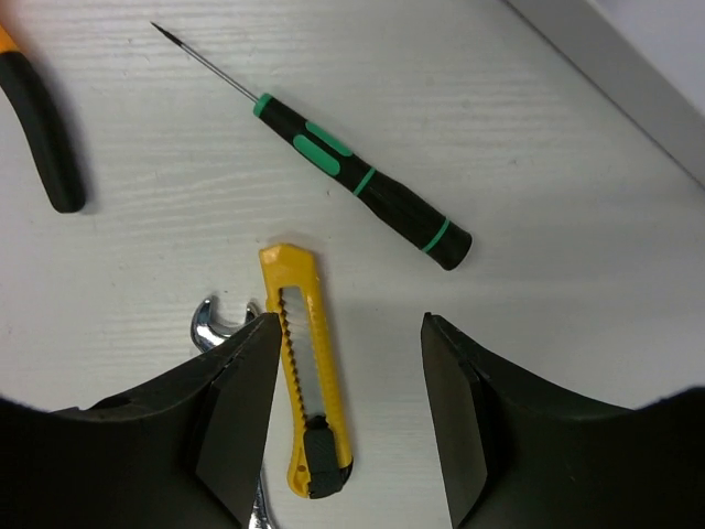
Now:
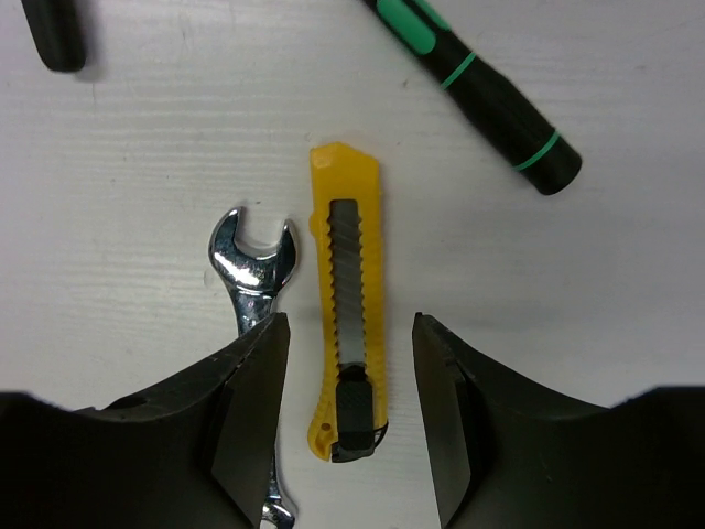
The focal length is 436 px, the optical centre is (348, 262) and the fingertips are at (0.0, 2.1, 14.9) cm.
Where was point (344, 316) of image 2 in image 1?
[303, 377]
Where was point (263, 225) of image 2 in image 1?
[232, 309]
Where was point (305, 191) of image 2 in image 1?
[260, 281]
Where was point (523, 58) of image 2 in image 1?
[416, 165]
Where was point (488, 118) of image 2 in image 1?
[391, 216]
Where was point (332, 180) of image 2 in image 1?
[278, 271]
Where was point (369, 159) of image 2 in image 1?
[306, 253]
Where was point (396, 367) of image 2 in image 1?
[352, 415]
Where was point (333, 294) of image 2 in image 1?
[291, 360]
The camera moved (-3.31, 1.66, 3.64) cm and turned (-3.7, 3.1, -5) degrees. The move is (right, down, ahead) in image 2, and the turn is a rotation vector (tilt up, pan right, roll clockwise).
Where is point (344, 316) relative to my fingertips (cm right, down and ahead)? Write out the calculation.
Match in image 1: (303, 377)
Lens distortion: small
Corrected for the turn = (303, 377) rotated by (3.7, -3.1, 5) degrees = (271, 343)
Parallax in x = 271 − 344 = -73 px
Pixels from centre = 271 − 348 = -77 px
Depth = (focal length × move right − pixels from centre × move ahead) ÷ parallax = (436 × (-3.31) − (-77) × 3.64) ÷ (-73) = (-1443.16 − (-280.28)) ÷ (-73) = -1162.88 ÷ (-73) = 15.9 cm
Right of the camera = (x − centre x) × depth ÷ focal length = (344 − 348) × 15.9 ÷ 436 = -0.1 cm
Down from the camera = (y − centre y) × depth ÷ focal length = (316 − 262) × 15.9 ÷ 436 = 2.0 cm
From the fingertips = (right, down, depth) − fingertips = (-0.1, 2.0, 15.9) − (0.0, 2.1, 14.9) = (-0.1, -0.1, 1.0) cm
Is that point where the fingertips would close? maybe
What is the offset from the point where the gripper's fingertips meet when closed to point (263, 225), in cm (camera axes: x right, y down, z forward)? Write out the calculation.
Match in image 1: (232, 309)
Lens distortion: small
Corrected for the turn = (232, 309) rotated by (3.7, -3.1, 5) degrees = (204, 270)
Parallax in x = 204 − 263 = -59 px
Pixels from centre = 204 − 348 = -144 px
Depth = (focal length × move right − pixels from centre × move ahead) ÷ parallax = (436 × (-3.31) − (-144) × 3.64) ÷ (-59) = (-1443.16 − (-524.16)) ÷ (-59) = -919 ÷ (-59) = 15.6 cm
Right of the camera = (x − centre x) × depth ÷ focal length = (263 − 348) × 15.6 ÷ 436 = -3.0 cm
Down from the camera = (y − centre y) × depth ÷ focal length = (225 − 262) × 15.6 ÷ 436 = -1.3 cm
From the fingertips = (right, down, depth) − fingertips = (-3.0, -1.3, 15.6) − (0.0, 2.1, 14.9) = (-3.0, -3.4, 0.7) cm
Is that point where the fingertips would close? no
